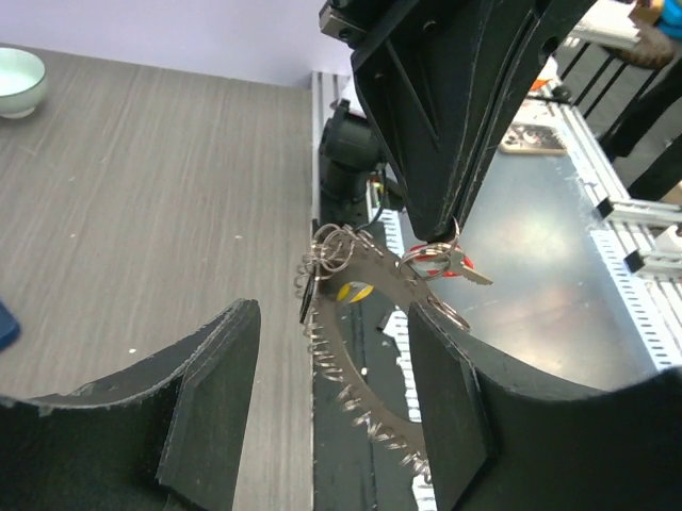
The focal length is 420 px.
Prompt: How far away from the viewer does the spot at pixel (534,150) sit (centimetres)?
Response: 77.1 cm.

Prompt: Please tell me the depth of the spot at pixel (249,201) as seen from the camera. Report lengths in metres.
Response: 0.576 m.

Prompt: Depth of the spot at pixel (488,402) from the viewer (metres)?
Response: 0.072 m.

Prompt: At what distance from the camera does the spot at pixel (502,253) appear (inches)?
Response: 24.2 in.

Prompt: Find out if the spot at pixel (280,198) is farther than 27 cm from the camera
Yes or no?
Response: Yes.

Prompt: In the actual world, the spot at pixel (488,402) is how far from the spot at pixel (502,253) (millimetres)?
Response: 585 mm.

